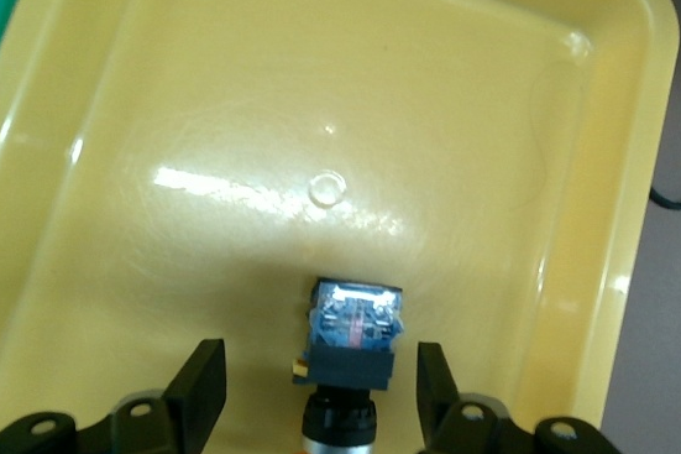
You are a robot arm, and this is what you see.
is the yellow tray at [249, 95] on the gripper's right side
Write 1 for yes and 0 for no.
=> 0
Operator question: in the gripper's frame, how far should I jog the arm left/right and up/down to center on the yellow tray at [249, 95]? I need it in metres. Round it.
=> Move 0.04 m to the left and 0.10 m up.
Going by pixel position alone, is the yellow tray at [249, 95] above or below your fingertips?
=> In the photo, the yellow tray at [249, 95] is above the fingertips.
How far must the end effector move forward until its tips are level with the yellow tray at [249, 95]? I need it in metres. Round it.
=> The yellow tray at [249, 95] is 0.06 m ahead.
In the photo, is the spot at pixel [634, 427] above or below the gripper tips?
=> In the photo, the spot at pixel [634, 427] is below the gripper tips.
